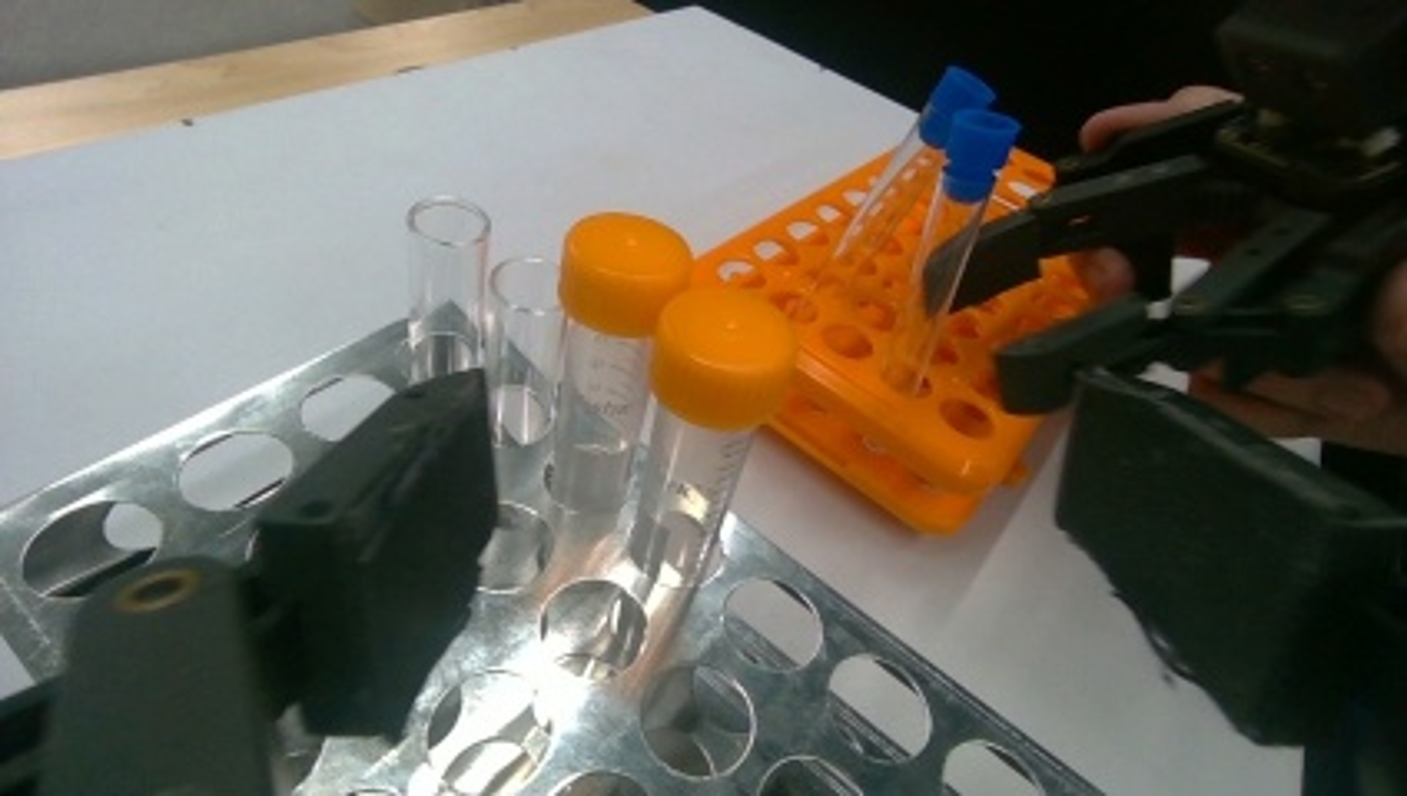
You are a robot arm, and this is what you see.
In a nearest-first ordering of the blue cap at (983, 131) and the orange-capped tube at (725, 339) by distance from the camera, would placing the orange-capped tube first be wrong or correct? Correct.
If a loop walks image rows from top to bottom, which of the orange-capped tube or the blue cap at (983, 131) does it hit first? The blue cap.
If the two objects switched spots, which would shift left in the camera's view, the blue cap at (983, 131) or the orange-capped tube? The blue cap.
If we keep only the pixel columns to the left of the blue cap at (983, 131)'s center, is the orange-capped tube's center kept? Yes.
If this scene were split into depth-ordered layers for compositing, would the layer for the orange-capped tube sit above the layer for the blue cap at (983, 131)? Yes.
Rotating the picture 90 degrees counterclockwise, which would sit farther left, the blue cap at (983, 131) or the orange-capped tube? The blue cap.
